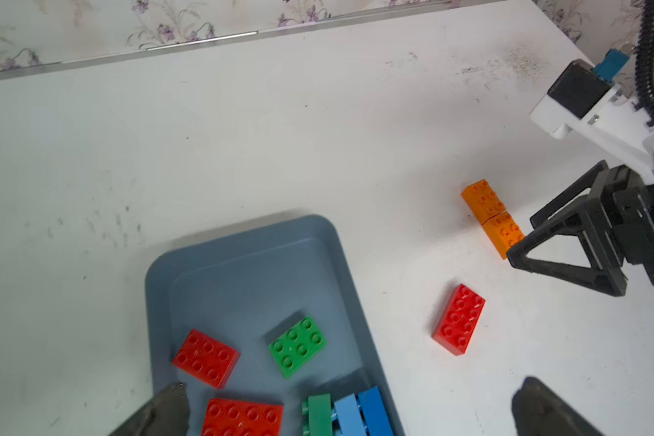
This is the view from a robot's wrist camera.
### If a hand at the photo's centre reaches for the orange lego brick @ (479, 195), does it go left or right?
Right.

### With the camera turned upside down around its lens axis, which side of the green brick @ (302, 340) would the orange lego brick @ (479, 195) be on, right or left?
Left.

### Under the convention that brightness falls off with distance from the lens in a depth image, which object shows up more brightly, the red lego brick @ (240, 424) or the orange lego brick @ (479, 195)?
The red lego brick.

### If the red lego brick @ (240, 424) and the orange lego brick @ (479, 195) swapped places, would the red lego brick @ (240, 424) look bigger to the camera afterward?
No.

### Sorting by position in the frame with the highest in the image listed first, which of the red lego brick @ (240, 424) or the orange lego brick @ (479, 195) comes first?
The orange lego brick.

